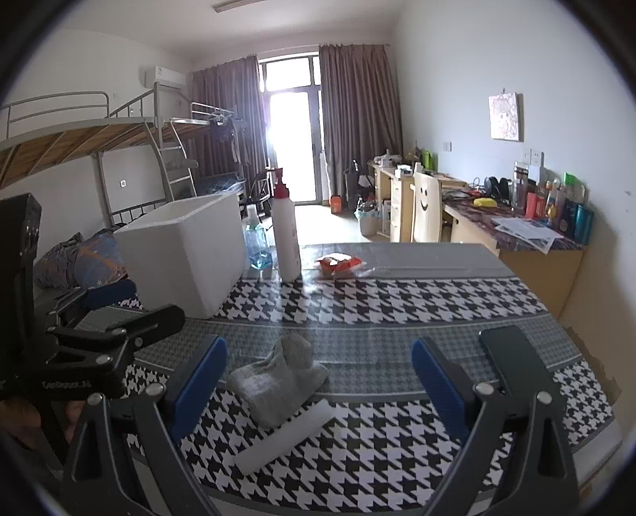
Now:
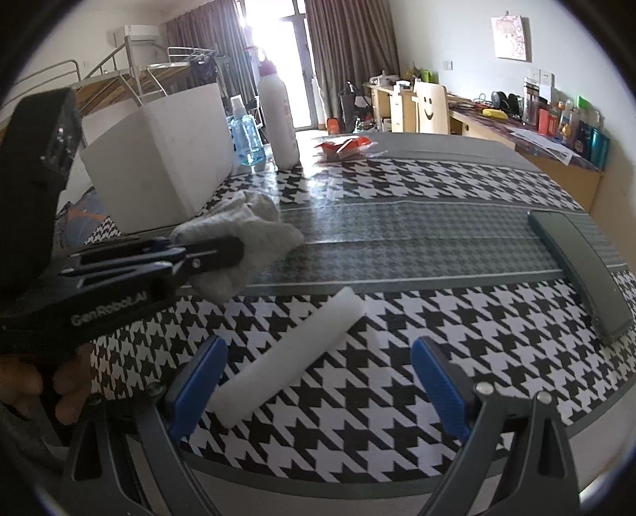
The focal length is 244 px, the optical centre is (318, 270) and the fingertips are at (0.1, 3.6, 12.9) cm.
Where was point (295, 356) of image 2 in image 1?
[289, 438]
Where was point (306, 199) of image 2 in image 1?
[303, 319]
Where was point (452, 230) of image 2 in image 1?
[409, 354]
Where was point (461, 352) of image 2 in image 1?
[394, 443]
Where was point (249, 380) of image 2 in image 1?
[259, 450]
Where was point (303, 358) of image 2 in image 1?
[294, 440]
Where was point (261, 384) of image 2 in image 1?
[267, 452]
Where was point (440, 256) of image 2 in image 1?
[394, 377]
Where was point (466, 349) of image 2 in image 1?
[398, 442]
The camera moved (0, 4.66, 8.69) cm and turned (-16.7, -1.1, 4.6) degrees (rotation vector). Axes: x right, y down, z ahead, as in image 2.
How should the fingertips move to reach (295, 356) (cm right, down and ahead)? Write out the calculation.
Match in image 1: (289, 438)
Lens distortion: too large to triangulate
Estimated depth ≈ 12.5 cm
Right of the camera ≈ -1.2 cm
Down from the camera ≈ 4.6 cm
From the fingertips = (right, down, depth) − fingertips = (-1.2, 4.6, 12.5) − (0.1, 3.6, 12.9) = (-1.3, 1.0, -0.4) cm
Would the fingertips close on that exact spot? yes
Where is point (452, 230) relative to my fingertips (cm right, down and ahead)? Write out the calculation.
Match in image 1: (409, 354)
Lens distortion: too large to triangulate
Estimated depth ≈ 18.7 cm
Right of the camera ≈ 11.7 cm
Down from the camera ≈ -3.5 cm
From the fingertips = (right, down, depth) − fingertips = (11.7, -3.5, 18.7) − (0.1, 3.6, 12.9) = (11.6, -7.1, 5.8) cm
Would the fingertips close on that exact spot? no
